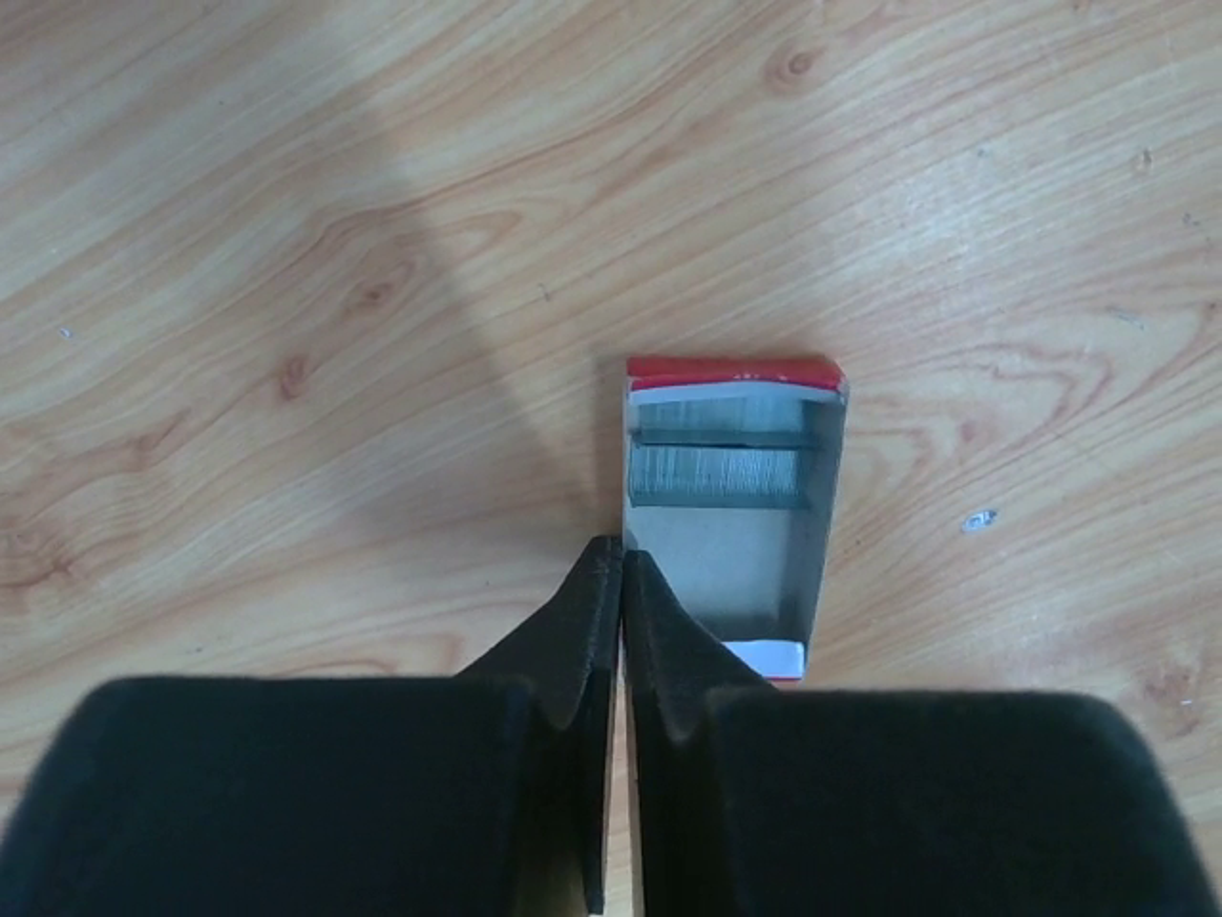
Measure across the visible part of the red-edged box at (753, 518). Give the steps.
Physical size ≈ 4.0 cm
Edges: (625, 518), (831, 518)
Size in pixels = 831 − 625 = 206 px
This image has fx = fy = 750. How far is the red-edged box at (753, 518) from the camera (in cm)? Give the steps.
Depth = focal length × physical size / size in pixels = 750 × 4.0 / 206 = 14.6 cm
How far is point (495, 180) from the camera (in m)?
0.12
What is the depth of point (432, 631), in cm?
15.8
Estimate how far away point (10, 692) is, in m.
0.16
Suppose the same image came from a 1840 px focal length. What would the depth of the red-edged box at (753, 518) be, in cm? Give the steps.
Depth = focal length × physical size / size in pixels = 1840 × 4.0 / 206 = 35.7 cm
